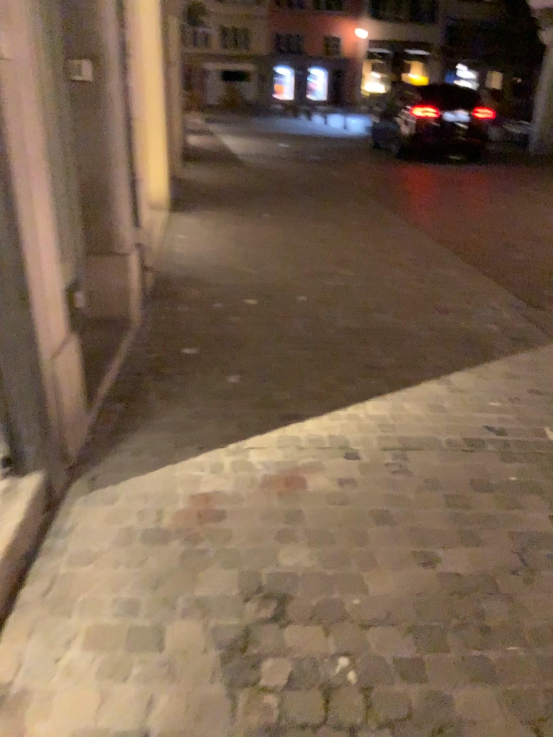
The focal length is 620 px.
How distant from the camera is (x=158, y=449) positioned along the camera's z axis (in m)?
2.49

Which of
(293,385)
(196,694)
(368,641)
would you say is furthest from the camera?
(293,385)

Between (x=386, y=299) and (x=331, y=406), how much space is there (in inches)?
70.3

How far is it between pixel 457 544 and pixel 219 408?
1.23 m

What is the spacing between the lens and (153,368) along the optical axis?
10.5 ft

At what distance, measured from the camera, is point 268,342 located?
3.60m

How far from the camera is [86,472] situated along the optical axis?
7.59 feet

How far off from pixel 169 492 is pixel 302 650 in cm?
81

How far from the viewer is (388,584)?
1.84 m

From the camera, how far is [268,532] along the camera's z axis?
80.2 inches

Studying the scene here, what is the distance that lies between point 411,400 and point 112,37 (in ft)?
7.72

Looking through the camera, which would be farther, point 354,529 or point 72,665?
point 354,529

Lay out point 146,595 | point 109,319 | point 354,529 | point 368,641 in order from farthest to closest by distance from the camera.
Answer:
point 109,319, point 354,529, point 146,595, point 368,641

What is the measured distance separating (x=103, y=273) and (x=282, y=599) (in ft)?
7.66

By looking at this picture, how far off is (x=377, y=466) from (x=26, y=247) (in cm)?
149

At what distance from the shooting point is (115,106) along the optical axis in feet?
10.6

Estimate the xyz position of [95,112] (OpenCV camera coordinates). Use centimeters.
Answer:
(-94, -129, 320)

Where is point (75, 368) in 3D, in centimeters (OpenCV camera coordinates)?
(-79, 3, 244)

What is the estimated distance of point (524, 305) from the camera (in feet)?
14.6

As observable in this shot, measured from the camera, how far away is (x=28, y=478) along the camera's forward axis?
79.3 inches

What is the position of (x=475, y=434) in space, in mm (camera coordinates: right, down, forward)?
(874, 325, 2699)

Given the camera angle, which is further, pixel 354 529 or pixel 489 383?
pixel 489 383

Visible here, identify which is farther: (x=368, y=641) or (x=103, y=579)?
(x=103, y=579)
